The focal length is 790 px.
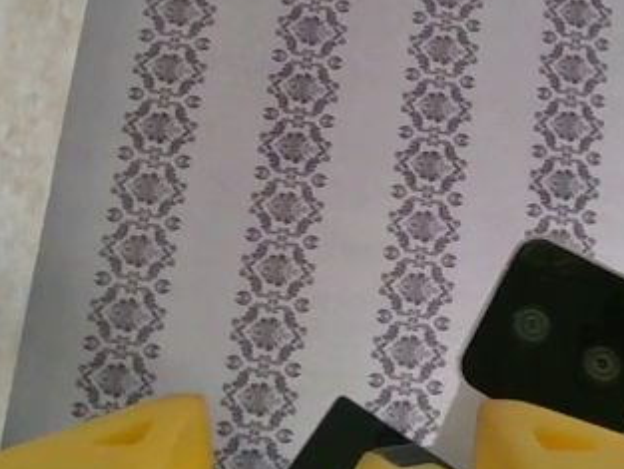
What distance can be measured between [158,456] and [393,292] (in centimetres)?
68.6

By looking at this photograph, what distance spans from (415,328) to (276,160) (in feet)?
0.682

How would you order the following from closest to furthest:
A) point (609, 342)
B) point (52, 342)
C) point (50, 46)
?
1. point (609, 342)
2. point (50, 46)
3. point (52, 342)

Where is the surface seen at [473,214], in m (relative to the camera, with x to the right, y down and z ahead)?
(0.158, -0.020, 0.765)

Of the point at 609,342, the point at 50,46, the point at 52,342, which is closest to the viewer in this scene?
the point at 609,342

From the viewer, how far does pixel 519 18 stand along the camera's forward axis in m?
0.779

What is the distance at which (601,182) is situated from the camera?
2.533 ft

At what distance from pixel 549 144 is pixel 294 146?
25.5 cm

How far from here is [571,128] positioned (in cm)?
77.4

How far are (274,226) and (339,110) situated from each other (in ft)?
0.428

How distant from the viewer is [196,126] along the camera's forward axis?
2.494 feet

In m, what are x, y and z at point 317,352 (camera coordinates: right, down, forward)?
(0.006, 0.108, 0.750)

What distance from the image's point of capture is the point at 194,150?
2.489 feet

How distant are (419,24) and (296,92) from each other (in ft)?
0.473

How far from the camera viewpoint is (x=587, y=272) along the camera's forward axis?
186 millimetres

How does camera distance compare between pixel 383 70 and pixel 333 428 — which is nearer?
pixel 333 428

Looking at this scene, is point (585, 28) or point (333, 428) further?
point (585, 28)

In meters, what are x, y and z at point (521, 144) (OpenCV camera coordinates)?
(0.209, -0.090, 0.771)

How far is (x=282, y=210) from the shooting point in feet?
2.487

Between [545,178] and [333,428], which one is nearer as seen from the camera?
[333,428]

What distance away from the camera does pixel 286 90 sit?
2.515 feet

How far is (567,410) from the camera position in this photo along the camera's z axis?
18.5 cm

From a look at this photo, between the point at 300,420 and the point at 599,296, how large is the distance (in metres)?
0.586
